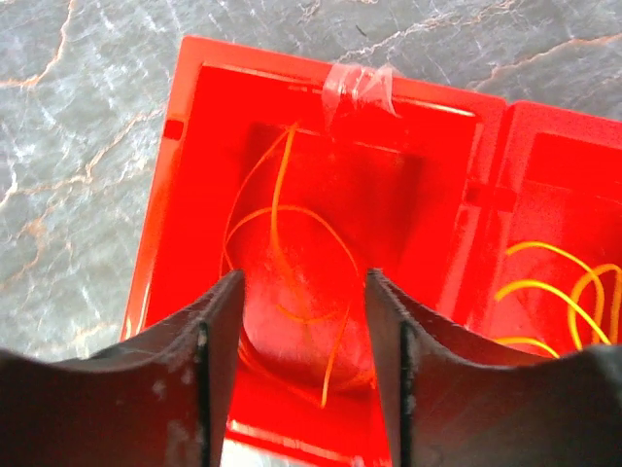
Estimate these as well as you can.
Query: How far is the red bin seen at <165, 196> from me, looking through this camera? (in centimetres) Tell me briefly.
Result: 14.1 centimeters or so.
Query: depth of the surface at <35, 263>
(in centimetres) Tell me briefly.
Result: 22.9 centimeters from the camera.
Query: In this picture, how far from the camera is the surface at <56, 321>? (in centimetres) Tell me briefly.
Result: About 23.0 centimeters.
